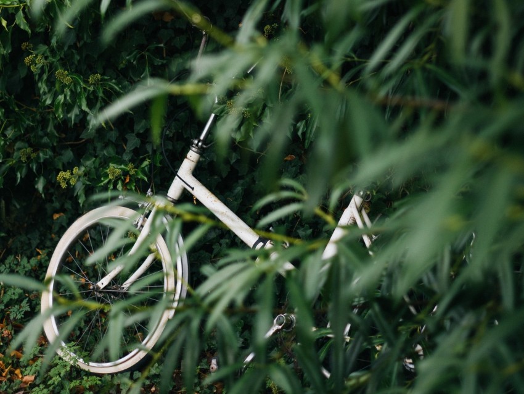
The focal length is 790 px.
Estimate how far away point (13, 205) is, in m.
2.894
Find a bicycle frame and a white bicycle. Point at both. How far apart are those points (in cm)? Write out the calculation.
Bicycle frame: pixel (241, 225), depth ≈ 238.5 cm
White bicycle: pixel (140, 273), depth ≈ 249.8 cm
Offset across the image ≈ 35.8 cm
Depth offset = 249.8 − 238.5 = 11.3 cm
Distance = √(offset across the image² + depth offset²) = √(35.8² + 11.3²) = 37.5 cm
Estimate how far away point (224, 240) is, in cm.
267.4
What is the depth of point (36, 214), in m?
2.939
